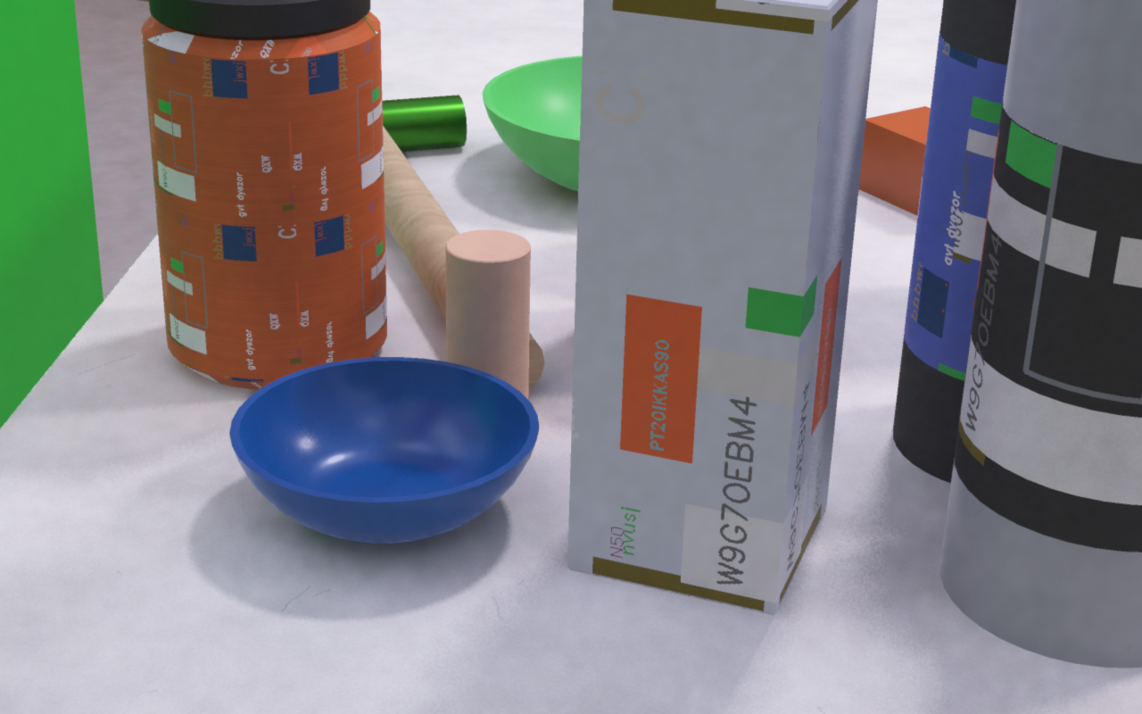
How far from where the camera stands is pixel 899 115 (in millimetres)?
878

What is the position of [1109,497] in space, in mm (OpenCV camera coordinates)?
(151, 40, 502)

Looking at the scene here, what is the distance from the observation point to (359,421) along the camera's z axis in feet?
2.05

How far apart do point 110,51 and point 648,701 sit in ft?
11.60

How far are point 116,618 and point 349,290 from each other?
174mm

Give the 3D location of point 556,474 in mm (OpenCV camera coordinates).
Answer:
(-5, 41, 621)

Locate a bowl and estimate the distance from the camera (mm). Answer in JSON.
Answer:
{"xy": [384, 445], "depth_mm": 623}

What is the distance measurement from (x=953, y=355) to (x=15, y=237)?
33.29 inches

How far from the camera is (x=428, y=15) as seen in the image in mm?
1156

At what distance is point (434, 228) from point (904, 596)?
11.28 inches

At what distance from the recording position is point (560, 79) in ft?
3.05

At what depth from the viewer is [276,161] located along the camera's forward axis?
0.63m

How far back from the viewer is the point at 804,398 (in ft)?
1.73

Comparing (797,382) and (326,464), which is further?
(326,464)

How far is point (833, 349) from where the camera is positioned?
0.56 metres

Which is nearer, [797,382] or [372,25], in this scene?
[797,382]

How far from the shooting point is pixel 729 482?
0.53 meters

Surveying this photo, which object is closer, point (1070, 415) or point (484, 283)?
point (1070, 415)
